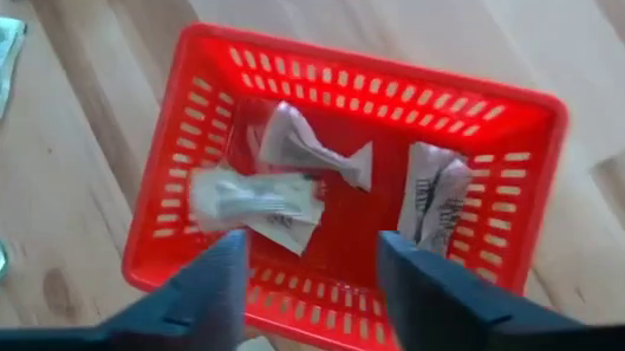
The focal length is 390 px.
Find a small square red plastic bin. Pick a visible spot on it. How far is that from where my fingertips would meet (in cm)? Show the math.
Where the fingertips would meet: at (318, 245), depth ≈ 10.9 cm
Small square red plastic bin: at (390, 103), depth ≈ 17.4 cm
Ahead = object depth − fingertip depth = 17.4 − 10.9 = 6.5 cm
Right of the fingertips ≈ 3.9 cm
Down from the fingertips ≈ -5.3 cm
Straight-line distance = √(ahead² + right² + down²) = √(6.5² + 3.9² + (-5.3)²) = 9.2 cm
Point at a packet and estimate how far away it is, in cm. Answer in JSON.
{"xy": [291, 147], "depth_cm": 19.2}
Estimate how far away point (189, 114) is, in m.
0.173
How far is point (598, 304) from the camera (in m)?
0.184
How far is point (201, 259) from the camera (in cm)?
8.6
